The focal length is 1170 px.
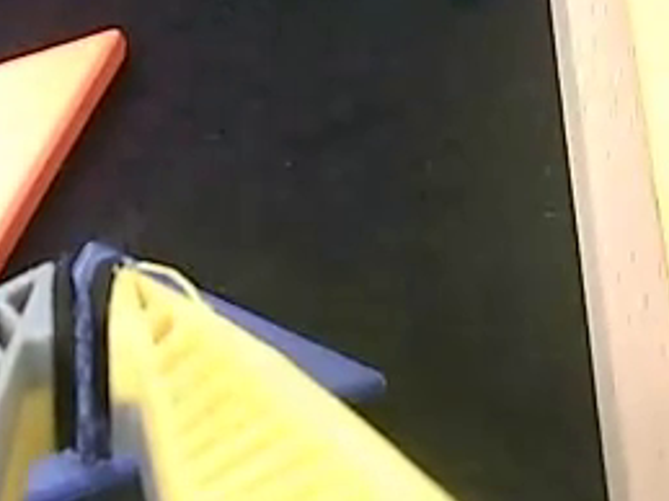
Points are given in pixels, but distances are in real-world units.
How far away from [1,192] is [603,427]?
9.4cm

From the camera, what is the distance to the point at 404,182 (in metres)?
0.189

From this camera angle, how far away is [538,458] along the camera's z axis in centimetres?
17.7

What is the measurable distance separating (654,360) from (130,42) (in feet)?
0.306

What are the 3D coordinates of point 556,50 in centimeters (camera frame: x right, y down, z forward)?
(3.6, -3.3, 19.8)

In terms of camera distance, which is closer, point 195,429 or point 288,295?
point 195,429

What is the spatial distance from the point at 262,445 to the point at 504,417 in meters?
0.080

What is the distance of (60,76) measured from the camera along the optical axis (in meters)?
0.185

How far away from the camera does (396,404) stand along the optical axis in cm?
17.8

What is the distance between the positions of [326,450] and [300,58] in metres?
0.103

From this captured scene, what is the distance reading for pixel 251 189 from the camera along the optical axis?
187 millimetres

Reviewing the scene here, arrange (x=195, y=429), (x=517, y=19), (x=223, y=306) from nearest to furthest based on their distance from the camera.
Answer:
1. (x=195, y=429)
2. (x=223, y=306)
3. (x=517, y=19)

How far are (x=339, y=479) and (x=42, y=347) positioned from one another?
0.114 feet

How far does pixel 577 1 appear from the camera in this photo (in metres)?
0.194

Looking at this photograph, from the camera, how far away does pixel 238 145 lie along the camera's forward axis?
0.189 meters

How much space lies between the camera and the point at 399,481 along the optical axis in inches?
3.97

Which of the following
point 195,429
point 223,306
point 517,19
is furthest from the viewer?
point 517,19

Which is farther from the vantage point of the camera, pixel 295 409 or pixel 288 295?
pixel 288 295

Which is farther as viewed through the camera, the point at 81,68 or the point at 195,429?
the point at 81,68

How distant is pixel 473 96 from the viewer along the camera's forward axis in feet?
0.640

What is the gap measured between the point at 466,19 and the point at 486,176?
2.8 centimetres

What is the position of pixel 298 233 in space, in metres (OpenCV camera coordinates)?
(-0.006, -0.003, 0.185)

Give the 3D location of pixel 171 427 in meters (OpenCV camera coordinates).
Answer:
(-0.015, 0.016, 0.108)
